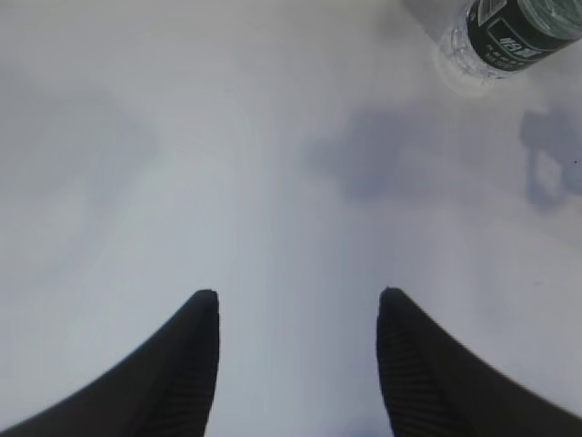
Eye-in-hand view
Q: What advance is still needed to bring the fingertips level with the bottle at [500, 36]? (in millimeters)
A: around 189 millimeters
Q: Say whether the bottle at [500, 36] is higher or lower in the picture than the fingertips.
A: higher
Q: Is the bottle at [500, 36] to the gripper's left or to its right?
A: right
